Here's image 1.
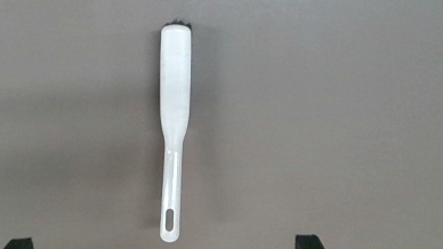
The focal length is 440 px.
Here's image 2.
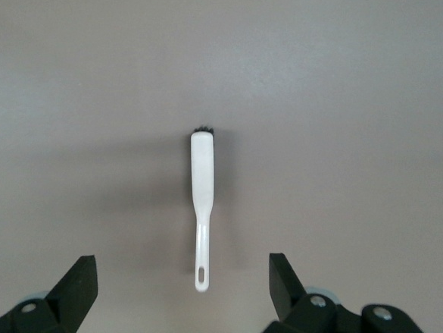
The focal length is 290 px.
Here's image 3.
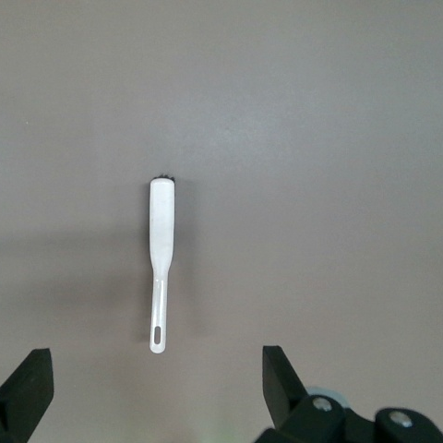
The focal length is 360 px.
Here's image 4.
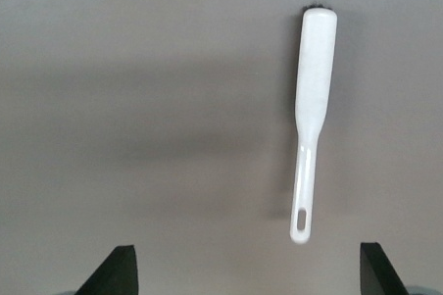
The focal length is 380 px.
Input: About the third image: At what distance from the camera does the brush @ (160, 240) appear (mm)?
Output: 591 millimeters
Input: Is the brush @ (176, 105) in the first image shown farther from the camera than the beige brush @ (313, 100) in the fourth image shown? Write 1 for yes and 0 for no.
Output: 1
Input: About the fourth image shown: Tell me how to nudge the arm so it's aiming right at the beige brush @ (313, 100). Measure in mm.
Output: 60 millimeters to the right and 40 millimeters up
